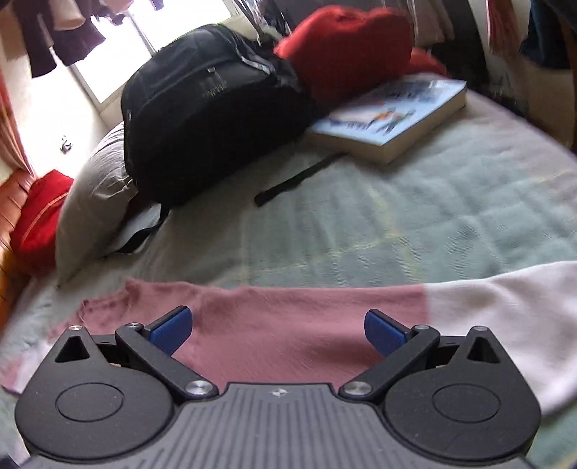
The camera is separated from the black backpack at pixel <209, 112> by 33.9 cm.
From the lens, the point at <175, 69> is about 38.6 cm away.
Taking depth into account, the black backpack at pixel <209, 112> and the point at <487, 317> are 39.4 cm apart.
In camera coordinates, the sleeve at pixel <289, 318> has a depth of 20.2 cm.
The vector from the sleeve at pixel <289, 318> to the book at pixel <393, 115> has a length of 32.2 cm.
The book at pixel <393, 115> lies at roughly 33.3 cm from the camera.
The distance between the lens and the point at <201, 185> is 46.3 cm.
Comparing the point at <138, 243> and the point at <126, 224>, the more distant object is the point at <126, 224>.
